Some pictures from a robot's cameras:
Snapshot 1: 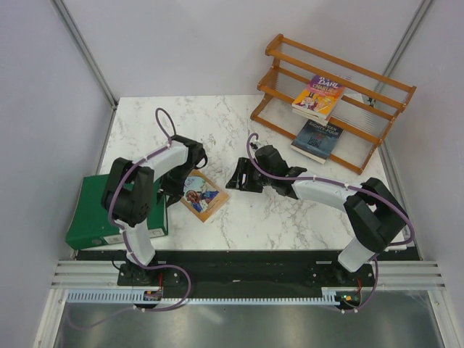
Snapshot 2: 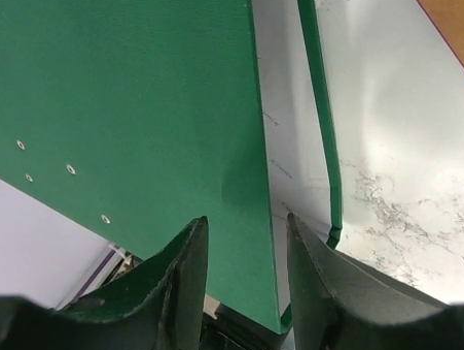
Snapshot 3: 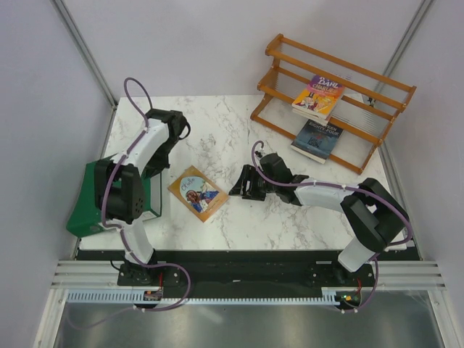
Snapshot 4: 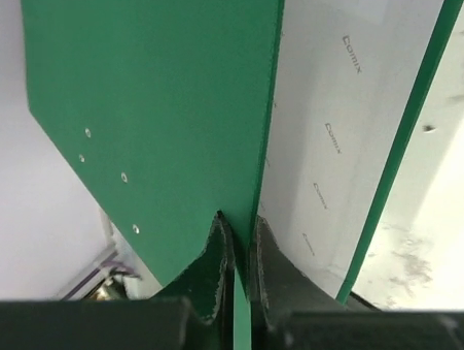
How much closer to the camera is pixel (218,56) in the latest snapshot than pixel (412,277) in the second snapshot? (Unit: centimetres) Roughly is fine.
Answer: 12
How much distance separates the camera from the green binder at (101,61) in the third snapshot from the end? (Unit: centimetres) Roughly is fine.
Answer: 17
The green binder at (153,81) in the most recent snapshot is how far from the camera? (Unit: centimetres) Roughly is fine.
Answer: 17
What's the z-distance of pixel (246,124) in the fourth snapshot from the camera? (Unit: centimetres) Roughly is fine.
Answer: 12
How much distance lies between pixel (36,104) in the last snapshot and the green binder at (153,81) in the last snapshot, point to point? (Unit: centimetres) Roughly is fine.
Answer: 27
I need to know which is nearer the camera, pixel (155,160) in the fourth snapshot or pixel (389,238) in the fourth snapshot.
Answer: pixel (155,160) in the fourth snapshot
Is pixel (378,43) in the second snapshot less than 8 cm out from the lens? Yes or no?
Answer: No
